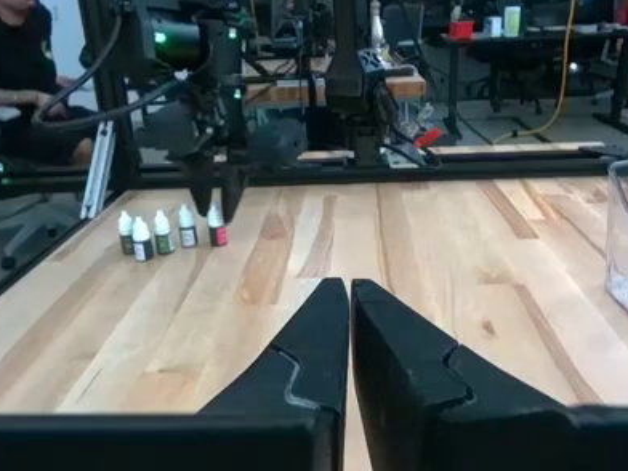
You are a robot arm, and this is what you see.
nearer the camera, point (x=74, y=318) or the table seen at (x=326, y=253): point (x=74, y=318)
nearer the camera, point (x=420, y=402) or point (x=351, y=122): point (x=420, y=402)
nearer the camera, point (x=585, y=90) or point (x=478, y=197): point (x=478, y=197)
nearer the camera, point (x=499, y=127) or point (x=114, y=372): point (x=114, y=372)
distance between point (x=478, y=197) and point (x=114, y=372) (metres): 0.480
